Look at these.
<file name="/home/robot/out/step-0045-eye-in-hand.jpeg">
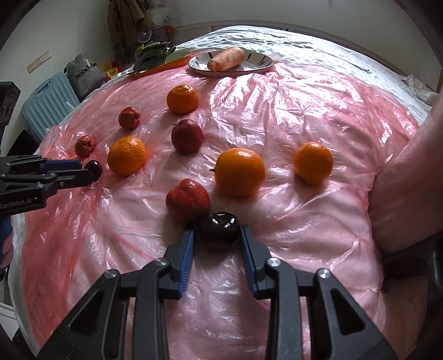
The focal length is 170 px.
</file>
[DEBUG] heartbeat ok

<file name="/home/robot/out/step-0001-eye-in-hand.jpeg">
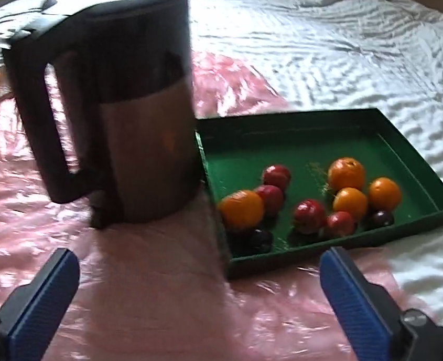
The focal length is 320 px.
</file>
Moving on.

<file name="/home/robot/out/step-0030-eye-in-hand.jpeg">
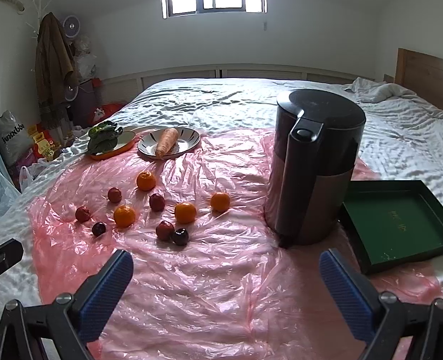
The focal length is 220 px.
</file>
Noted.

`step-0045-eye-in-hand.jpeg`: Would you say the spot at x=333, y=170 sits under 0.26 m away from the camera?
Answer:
yes
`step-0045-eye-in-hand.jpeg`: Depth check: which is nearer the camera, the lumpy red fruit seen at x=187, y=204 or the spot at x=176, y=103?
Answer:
lumpy red fruit seen at x=187, y=204
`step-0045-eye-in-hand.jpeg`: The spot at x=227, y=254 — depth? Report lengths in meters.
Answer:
0.105
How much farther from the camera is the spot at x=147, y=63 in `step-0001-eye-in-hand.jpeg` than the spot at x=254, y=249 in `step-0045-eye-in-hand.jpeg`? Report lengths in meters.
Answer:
0.142
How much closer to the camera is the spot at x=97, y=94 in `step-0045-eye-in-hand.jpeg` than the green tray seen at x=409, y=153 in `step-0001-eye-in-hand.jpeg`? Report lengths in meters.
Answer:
0.104
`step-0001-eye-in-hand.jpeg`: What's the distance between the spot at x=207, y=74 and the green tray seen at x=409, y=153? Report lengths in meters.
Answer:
0.363
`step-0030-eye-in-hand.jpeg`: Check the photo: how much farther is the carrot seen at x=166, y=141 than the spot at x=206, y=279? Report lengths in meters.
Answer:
0.315
